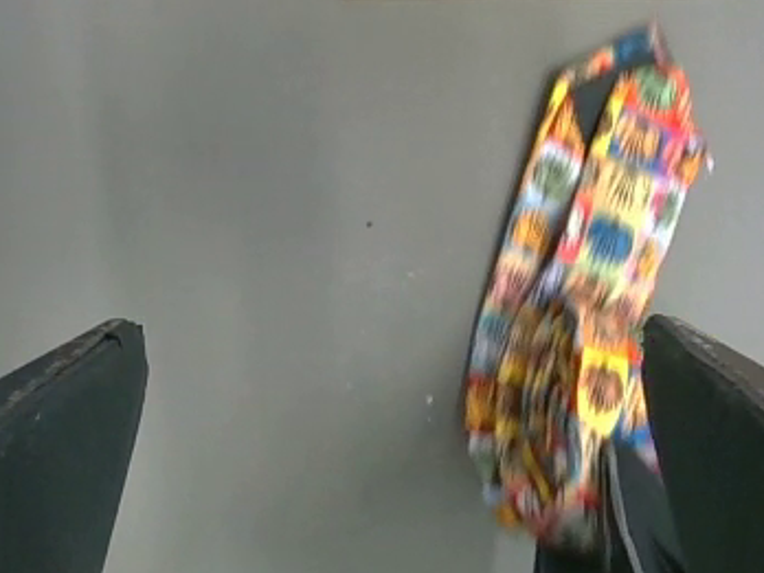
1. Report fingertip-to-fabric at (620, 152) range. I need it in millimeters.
approx. 196 mm
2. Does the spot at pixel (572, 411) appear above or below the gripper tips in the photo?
below
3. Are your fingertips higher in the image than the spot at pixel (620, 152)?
no
